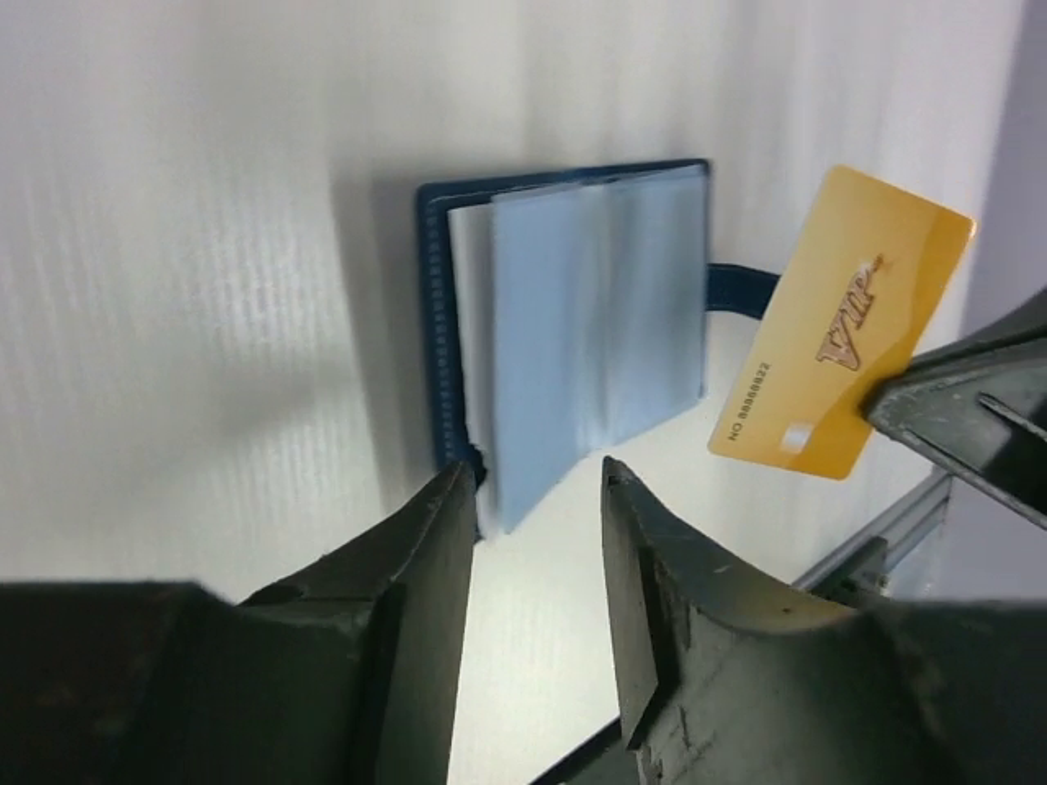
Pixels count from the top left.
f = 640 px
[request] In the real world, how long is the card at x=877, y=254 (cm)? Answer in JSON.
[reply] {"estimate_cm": 8.5}
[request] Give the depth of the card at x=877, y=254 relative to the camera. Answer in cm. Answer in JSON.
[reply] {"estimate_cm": 17.7}
